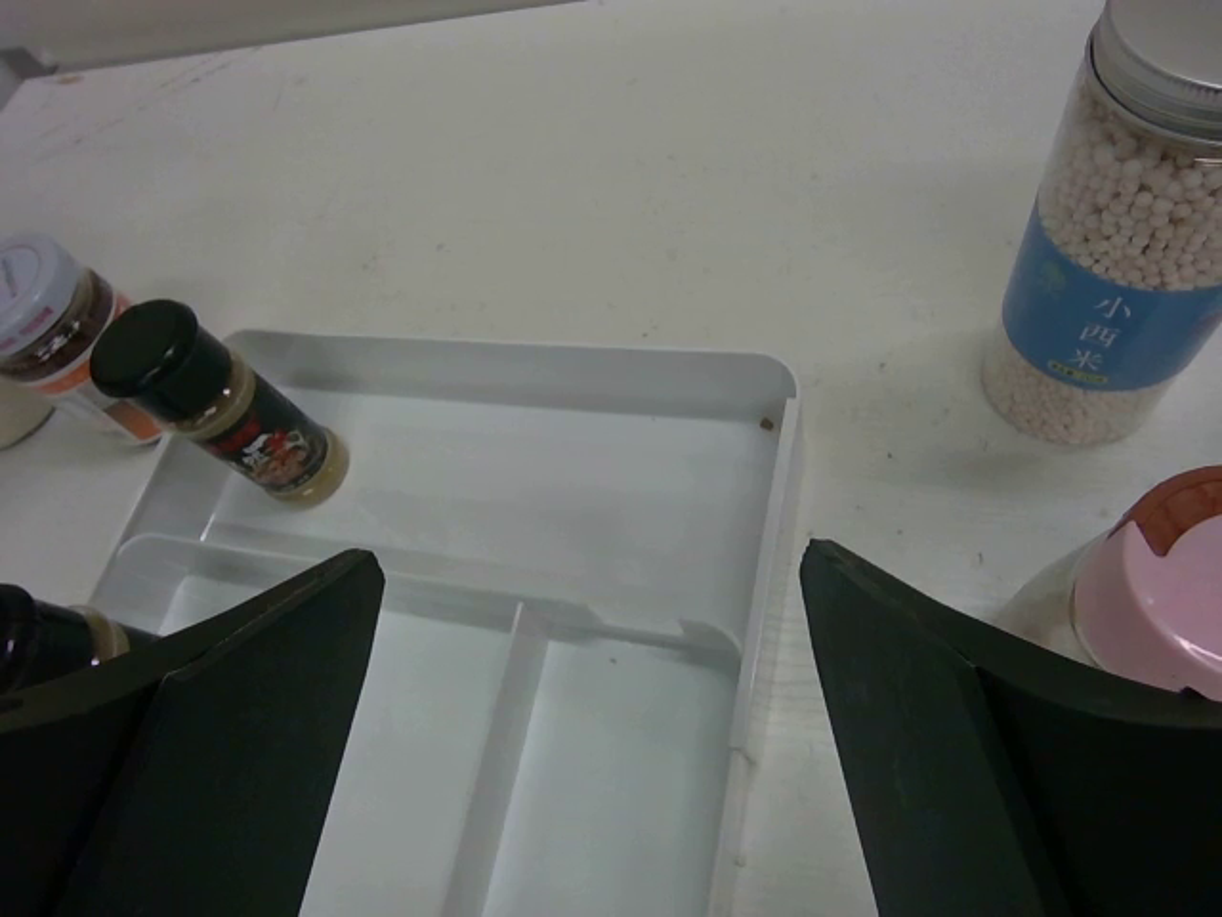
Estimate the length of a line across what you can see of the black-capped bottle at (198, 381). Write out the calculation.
True size ≈ 10.8 cm
Endpoints: (108, 327), (345, 471)
Apparent size = √((345 - 108)² + (471 - 327)²) = 277 px
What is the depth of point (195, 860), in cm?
8.3
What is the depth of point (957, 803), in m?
0.082
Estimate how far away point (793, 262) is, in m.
0.337
